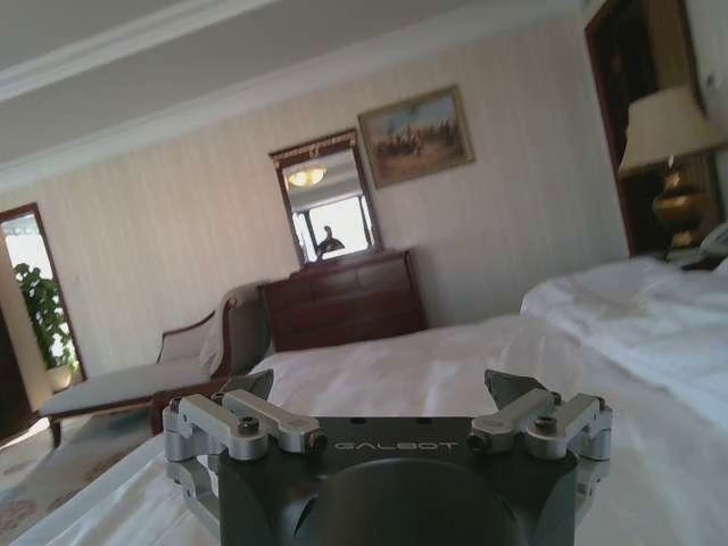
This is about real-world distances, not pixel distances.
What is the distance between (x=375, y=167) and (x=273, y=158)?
0.826 meters

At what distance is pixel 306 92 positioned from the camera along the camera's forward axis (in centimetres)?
352.9

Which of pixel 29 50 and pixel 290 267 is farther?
pixel 290 267

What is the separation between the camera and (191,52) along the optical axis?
2870mm

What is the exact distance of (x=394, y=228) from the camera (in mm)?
3520

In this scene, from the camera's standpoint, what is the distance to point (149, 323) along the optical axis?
398.3cm

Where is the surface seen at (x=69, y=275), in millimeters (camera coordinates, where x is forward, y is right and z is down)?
(4069, -2665, -6)

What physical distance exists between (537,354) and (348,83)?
2.992 meters

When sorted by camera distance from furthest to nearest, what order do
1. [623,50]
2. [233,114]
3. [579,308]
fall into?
[233,114], [623,50], [579,308]

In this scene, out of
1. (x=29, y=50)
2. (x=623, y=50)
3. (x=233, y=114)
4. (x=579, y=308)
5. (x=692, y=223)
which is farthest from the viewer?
(x=233, y=114)

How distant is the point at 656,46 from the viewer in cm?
228.0

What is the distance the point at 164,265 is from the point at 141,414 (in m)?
1.275

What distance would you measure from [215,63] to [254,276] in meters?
1.645

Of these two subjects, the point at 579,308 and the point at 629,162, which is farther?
the point at 629,162

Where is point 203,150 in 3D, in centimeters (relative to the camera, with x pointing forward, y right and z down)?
(372.9, -131.2, -105.9)

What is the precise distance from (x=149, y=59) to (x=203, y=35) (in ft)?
1.337

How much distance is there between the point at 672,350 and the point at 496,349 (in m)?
0.433

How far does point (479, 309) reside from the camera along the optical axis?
346.3cm

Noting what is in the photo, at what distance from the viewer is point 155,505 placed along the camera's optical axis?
2.593ft

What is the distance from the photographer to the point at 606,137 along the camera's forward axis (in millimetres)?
3157

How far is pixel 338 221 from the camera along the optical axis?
3.570 m

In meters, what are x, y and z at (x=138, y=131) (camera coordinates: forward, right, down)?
(3.775, -1.887, -1.241)
